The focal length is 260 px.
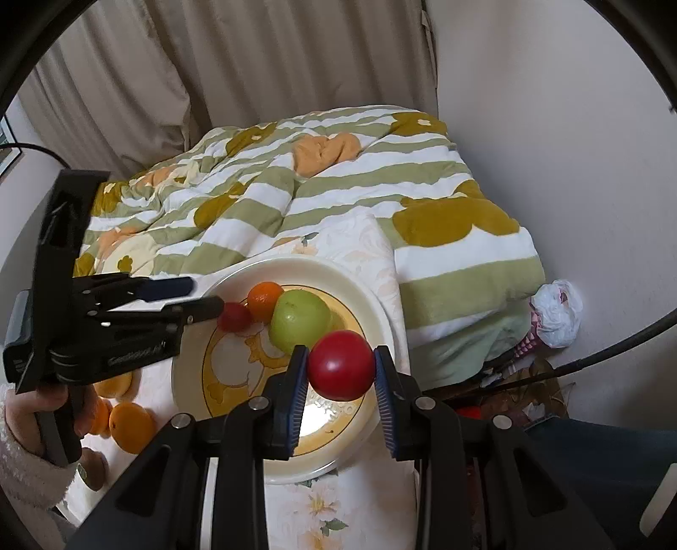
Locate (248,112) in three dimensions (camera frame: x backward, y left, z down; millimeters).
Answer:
(-1020, 453, -884)

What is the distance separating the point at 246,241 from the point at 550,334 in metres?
0.719

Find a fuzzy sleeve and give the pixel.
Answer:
[26,466]

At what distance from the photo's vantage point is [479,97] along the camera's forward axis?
57.7 cm

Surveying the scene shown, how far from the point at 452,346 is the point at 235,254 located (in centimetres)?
47.3

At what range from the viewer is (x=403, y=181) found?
1.942 ft

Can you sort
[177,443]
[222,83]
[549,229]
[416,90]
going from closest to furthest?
[177,443] → [549,229] → [222,83] → [416,90]

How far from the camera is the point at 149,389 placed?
0.228m

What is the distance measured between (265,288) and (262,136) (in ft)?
3.116

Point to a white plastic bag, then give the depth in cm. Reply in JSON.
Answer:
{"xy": [557, 313], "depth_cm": 43.1}

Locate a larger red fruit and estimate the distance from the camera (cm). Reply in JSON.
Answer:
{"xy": [341, 366], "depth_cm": 10.3}

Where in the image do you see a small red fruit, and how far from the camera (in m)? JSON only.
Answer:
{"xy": [233, 317], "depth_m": 0.225}

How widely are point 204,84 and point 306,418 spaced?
1.343 metres

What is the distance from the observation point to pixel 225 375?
8.64 inches

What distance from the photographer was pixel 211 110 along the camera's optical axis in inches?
36.61

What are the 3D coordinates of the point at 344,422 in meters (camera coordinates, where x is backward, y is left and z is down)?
(-0.183, -0.004, 0.103)

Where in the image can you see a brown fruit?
(93, 466)

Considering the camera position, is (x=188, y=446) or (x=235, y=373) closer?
(x=188, y=446)

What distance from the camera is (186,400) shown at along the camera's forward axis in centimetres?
19.0

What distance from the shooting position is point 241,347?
9.17 inches

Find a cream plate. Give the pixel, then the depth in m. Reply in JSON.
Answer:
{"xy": [296, 265], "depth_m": 0.242}

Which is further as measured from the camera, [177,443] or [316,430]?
[316,430]

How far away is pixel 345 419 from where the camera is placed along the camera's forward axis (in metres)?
0.184
